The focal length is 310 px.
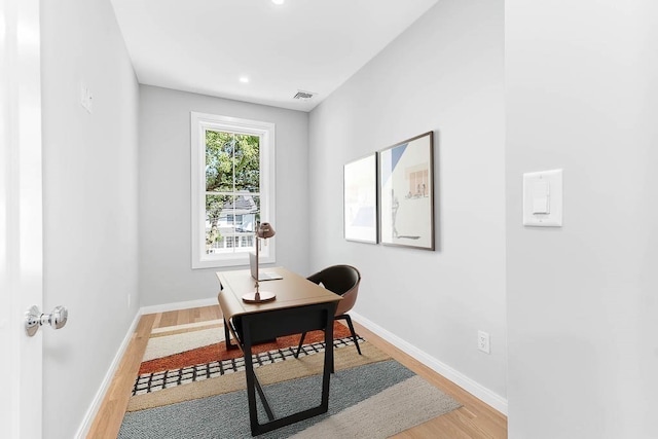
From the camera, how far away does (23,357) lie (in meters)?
0.74

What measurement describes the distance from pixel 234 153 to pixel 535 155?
417 cm

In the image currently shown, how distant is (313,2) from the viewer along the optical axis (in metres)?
2.35

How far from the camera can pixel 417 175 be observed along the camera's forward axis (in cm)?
256

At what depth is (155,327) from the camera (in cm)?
336

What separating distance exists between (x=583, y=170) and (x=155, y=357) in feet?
10.2

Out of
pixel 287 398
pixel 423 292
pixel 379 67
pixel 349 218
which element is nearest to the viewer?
pixel 287 398

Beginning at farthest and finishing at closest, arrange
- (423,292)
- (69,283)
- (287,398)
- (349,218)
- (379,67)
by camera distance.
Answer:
(349,218)
(379,67)
(423,292)
(287,398)
(69,283)

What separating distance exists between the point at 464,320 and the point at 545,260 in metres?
1.61

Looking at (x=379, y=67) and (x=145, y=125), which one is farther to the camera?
(x=145, y=125)

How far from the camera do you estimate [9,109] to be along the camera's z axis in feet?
2.36

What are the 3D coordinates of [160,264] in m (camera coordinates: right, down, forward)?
(-2.07, 0.56, 3.87)

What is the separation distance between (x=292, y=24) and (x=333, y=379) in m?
2.83

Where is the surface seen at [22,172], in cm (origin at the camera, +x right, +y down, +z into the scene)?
(-75, -11, 76)

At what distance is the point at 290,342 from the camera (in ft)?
9.59

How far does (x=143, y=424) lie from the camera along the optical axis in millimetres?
1806

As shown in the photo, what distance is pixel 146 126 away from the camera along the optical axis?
3783 mm

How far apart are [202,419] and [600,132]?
7.32ft

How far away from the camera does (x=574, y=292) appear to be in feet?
2.29

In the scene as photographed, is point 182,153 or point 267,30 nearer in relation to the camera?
point 267,30

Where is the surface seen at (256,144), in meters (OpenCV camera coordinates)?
(-1.05, -1.09, 4.55)

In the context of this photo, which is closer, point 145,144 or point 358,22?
point 358,22

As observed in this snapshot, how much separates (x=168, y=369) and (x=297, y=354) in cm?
101
